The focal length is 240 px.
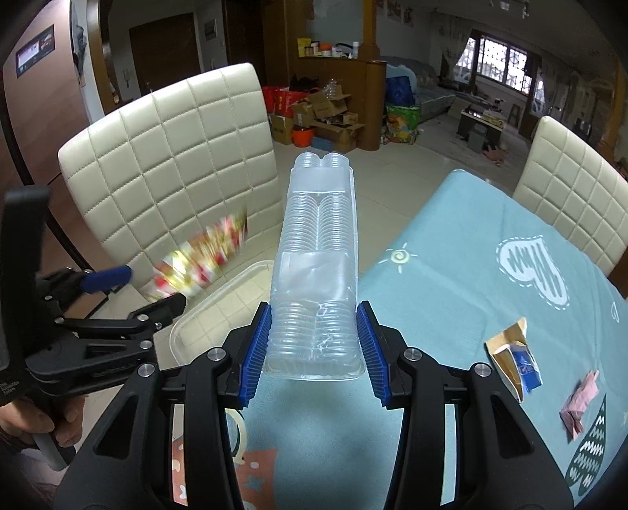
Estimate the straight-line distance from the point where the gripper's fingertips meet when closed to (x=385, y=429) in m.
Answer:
0.129

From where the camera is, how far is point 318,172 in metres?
0.164

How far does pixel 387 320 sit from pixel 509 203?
1.222 ft

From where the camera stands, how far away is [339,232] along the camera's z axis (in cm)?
13.4

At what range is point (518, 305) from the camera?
0.217 meters

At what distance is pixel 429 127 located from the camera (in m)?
2.670

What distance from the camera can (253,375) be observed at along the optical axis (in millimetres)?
73

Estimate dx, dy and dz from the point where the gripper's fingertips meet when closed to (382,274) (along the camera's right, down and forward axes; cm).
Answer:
(7.5, -1.2, 13.4)

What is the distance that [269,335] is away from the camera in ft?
0.335

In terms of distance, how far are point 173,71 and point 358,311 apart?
4136mm

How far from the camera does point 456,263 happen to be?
266 millimetres

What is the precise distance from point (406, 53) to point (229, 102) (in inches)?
178.65

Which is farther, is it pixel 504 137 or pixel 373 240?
pixel 504 137

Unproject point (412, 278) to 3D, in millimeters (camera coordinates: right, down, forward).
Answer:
(111, 30, 255)

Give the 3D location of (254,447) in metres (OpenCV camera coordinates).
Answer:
(-0.049, 0.162, 0.147)

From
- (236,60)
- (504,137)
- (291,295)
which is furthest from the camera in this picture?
(504,137)

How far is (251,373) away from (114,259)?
41.9 centimetres

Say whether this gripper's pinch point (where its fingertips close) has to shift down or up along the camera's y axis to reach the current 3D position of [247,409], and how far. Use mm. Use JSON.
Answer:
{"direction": "down", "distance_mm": 99}

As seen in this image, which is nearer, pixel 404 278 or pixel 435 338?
pixel 435 338

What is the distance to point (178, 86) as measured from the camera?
29.1cm

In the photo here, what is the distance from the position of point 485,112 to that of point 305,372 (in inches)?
130.72

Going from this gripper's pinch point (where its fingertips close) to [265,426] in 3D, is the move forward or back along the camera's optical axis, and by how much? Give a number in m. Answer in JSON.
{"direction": "forward", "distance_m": 0.031}

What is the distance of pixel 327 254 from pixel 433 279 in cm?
18.5

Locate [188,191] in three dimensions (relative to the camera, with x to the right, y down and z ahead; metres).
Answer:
(-0.227, -0.110, 0.391)

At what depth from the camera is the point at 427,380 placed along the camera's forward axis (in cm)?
6.1

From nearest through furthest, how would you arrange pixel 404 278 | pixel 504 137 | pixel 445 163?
pixel 404 278
pixel 445 163
pixel 504 137

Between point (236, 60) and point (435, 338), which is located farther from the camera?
point (236, 60)
